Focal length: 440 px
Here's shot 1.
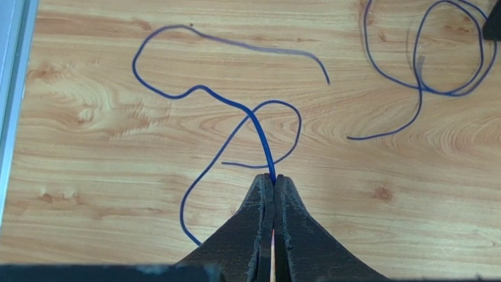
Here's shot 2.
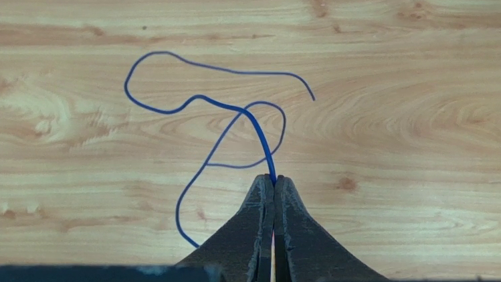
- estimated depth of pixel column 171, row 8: 41 cm
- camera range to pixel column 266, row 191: 13 cm
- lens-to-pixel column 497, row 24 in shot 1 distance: 35 cm
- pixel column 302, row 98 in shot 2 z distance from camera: 39 cm
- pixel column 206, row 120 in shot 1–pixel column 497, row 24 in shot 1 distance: 26 cm
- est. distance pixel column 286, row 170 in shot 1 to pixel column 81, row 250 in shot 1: 20 cm
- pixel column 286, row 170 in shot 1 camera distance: 39 cm
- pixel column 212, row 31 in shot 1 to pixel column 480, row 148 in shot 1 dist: 26 cm
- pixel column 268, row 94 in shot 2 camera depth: 40 cm
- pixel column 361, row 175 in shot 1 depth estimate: 38 cm
